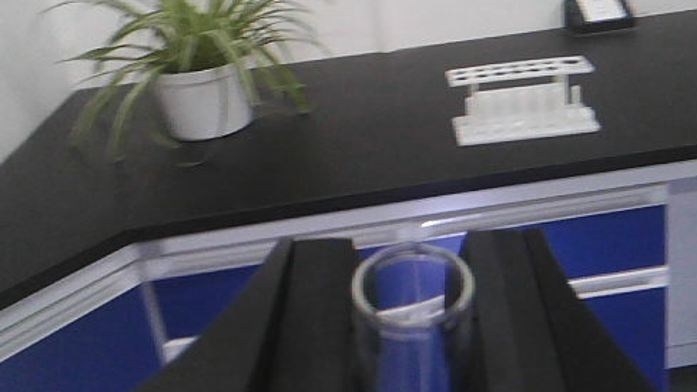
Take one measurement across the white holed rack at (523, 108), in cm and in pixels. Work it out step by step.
Physical size ≈ 12.1 cm
Edges: (519, 62), (527, 137)
Size in pixels = sqrt((527 - 519)^2 + (137 - 62)^2) = 75 px
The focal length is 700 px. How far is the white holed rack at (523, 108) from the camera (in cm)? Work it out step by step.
Depth = focal length * physical size / size in pixels = 700 * 12.1 / 75 = 112.9 cm
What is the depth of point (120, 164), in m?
1.150
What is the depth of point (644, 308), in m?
1.125
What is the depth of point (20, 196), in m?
1.076
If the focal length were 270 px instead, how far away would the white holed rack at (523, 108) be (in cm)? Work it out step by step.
Depth = focal length * physical size / size in pixels = 270 * 12.1 / 75 = 43.6 cm
